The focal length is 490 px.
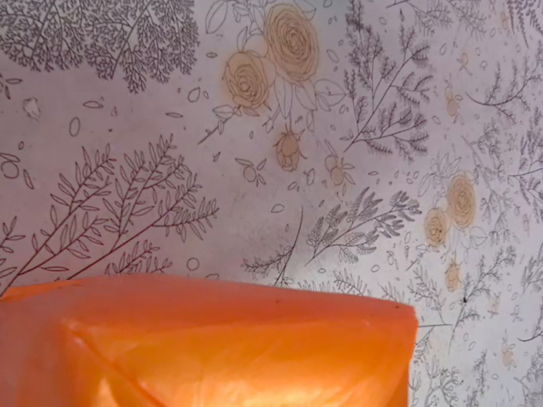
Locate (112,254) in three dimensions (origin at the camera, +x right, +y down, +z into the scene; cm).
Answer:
(-6.8, 2.2, 20.8)

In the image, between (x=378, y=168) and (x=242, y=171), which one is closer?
(x=242, y=171)

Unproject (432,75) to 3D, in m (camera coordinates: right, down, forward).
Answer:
(0.117, -0.082, 0.374)

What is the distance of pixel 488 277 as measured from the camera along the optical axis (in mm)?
397

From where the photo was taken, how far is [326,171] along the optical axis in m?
0.294

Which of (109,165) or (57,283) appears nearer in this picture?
(57,283)

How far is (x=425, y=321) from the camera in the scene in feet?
1.112

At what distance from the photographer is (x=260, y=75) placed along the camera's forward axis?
272 mm

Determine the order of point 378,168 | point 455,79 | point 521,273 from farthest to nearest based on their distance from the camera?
point 521,273
point 455,79
point 378,168

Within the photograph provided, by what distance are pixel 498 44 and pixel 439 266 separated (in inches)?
7.87

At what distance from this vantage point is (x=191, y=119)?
241mm

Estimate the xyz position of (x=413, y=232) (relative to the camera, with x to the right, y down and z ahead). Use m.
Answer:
(0.099, 0.022, 0.341)

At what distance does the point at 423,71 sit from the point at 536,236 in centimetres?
20.7

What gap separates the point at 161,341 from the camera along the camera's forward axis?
81mm

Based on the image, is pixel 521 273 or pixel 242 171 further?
pixel 521 273

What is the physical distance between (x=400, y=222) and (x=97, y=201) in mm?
203

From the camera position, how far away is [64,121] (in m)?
0.205

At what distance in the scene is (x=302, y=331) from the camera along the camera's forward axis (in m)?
0.095

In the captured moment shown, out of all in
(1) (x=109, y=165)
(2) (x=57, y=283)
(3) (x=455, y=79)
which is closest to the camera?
(2) (x=57, y=283)

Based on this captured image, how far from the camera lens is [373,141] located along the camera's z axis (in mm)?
323

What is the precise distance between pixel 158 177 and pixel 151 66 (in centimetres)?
4.6

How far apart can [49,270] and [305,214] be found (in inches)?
5.46

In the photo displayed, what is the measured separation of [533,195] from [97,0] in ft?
1.336
